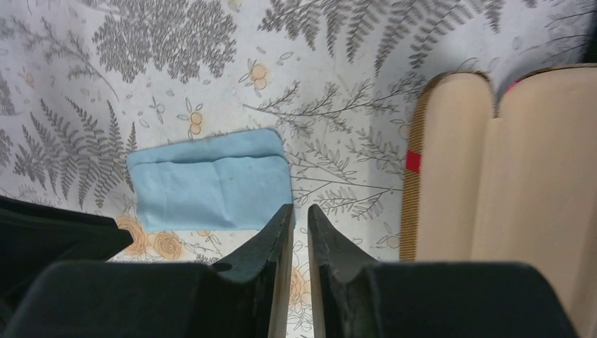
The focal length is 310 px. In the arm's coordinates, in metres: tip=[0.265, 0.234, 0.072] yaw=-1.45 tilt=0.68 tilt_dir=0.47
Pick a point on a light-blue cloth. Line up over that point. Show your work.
Light-blue cloth: pixel (212, 182)
Where the gripper would land: (326, 175)
Gap right in the image: about -0.090 m
Gap up in the image: about -0.011 m
Image right, in the arm's axes = (cos(yaw), sin(yaw)) = (cos(-1.45), sin(-1.45)) = (0.121, -0.993)
Image up, in the arm's axes = (-sin(yaw), cos(yaw)) = (0.993, 0.121)
Move = gap right * image right + gap up * image up = -0.090 * (0.121, -0.993) + (-0.011) * (0.993, 0.121) = (-0.022, 0.088) m
Goal = tip + move = (0.265, 0.234) + (-0.022, 0.088) = (0.243, 0.322) m
Distance to move = sqrt((-0.022)^2 + 0.088^2) = 0.091 m
Lined up before moving (within 0.02 m)? 0.091 >= 0.02, so no
